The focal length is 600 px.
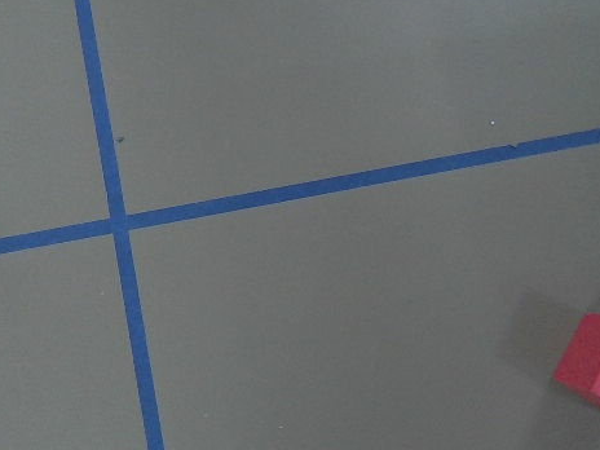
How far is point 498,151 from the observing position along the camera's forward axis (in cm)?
41.1

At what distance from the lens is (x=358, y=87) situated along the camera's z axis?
0.411 metres

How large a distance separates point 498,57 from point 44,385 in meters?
0.374

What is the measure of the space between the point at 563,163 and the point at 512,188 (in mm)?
40

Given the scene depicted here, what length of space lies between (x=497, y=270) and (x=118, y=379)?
0.848 ft

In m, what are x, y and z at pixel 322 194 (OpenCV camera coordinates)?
(0.015, -0.020, 0.403)

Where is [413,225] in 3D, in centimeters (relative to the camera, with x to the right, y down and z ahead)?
(7.6, 0.0, 40.3)

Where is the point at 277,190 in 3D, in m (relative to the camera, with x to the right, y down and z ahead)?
(-0.015, -0.023, 0.401)

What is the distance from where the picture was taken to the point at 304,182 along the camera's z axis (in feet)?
1.321

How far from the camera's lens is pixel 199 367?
0.388 m

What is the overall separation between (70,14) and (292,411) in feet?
0.998

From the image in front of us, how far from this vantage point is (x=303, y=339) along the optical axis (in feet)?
1.288

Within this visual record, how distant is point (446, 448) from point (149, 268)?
22.6 centimetres

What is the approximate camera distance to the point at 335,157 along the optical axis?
1.330 feet

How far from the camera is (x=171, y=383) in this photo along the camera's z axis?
38.6 cm

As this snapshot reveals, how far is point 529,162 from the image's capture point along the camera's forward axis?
0.411m

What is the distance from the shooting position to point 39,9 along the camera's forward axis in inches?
15.99

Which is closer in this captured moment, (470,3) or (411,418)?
(411,418)

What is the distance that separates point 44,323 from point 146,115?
151mm

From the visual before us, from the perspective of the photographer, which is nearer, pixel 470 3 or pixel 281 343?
pixel 281 343
